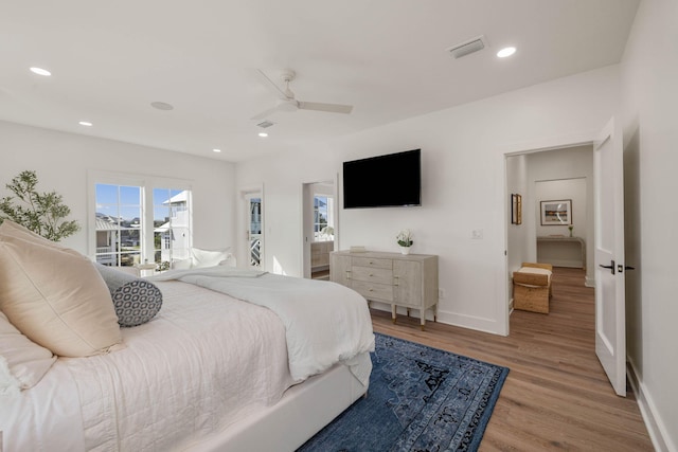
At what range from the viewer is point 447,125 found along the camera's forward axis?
3506mm

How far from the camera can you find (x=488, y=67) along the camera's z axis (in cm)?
257

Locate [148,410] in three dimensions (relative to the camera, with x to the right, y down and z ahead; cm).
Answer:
(-68, 66, 104)

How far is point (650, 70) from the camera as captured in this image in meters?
1.73

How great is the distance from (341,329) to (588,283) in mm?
5686

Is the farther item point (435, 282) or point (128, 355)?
point (435, 282)

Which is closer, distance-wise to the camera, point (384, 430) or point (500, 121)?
point (384, 430)

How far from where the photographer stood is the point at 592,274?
5.23 m

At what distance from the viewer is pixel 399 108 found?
346cm

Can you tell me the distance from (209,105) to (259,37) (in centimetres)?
145

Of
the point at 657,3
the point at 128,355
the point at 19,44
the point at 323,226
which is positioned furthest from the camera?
the point at 323,226

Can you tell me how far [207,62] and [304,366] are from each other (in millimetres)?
2467

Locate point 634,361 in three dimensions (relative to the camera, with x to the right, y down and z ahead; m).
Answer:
(2.23, 1.03, 2.21)

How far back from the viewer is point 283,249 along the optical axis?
17.8ft

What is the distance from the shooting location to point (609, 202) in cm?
220

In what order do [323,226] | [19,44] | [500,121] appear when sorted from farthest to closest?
1. [323,226]
2. [500,121]
3. [19,44]

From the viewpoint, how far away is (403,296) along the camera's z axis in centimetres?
345

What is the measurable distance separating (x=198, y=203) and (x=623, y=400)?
6214 mm

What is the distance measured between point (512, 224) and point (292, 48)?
3.91 meters

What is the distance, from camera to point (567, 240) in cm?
709

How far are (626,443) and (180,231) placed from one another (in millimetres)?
6125

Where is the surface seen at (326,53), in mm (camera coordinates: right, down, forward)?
(-97, -1382, 2334)
